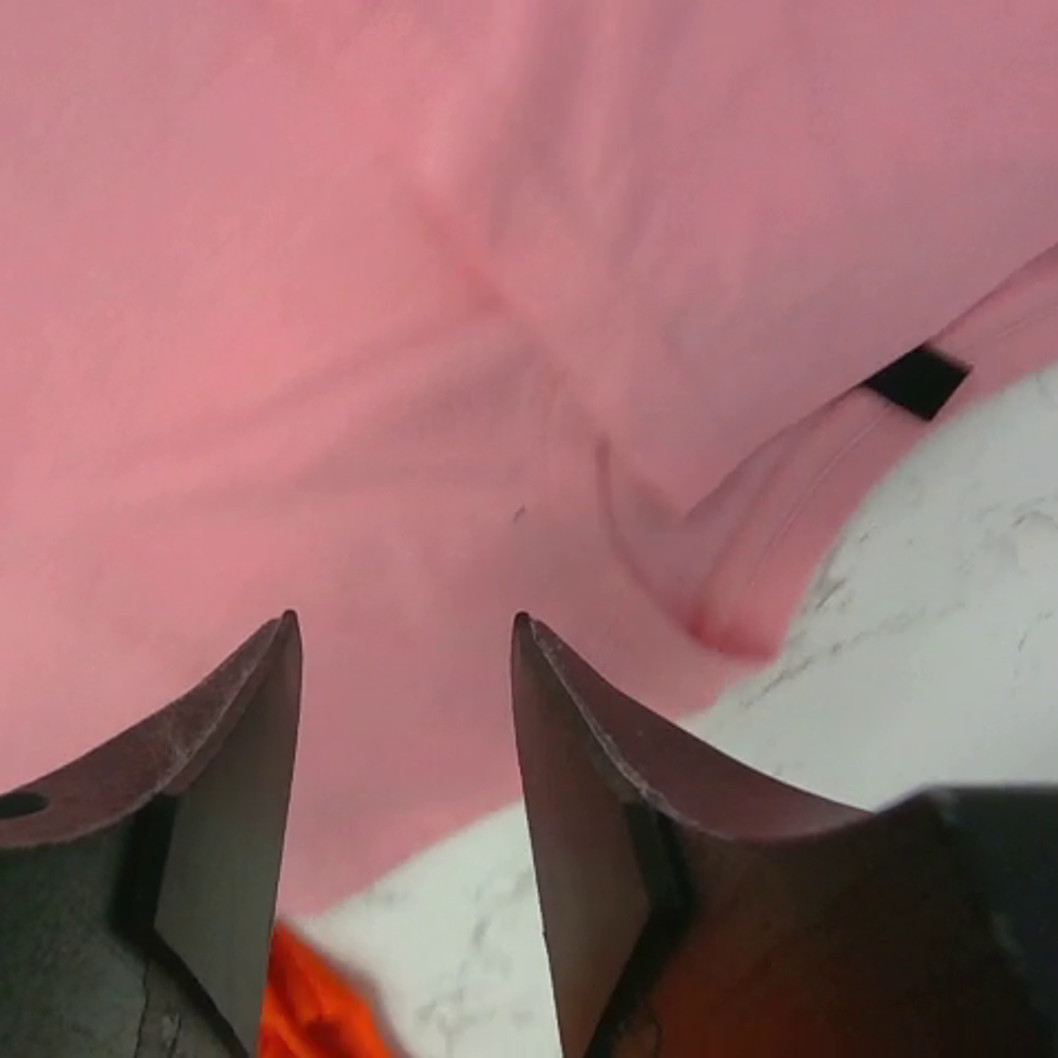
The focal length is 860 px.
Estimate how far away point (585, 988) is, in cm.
9.2
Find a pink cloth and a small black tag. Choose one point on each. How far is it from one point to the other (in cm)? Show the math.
Pink cloth: at (146, 325), depth ~ 21.6 cm
Small black tag: at (920, 380), depth ~ 21.2 cm
Gap in the image plane ~ 19.3 cm
Depth gap = 21.6 - 21.2 = 0.4 cm
Total distance = sqrt(gap in the image plane**2 + depth gap**2) = sqrt(19.3**2 + 0.4**2) = 19.3 cm
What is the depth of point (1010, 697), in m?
0.239
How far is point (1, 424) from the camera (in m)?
0.223
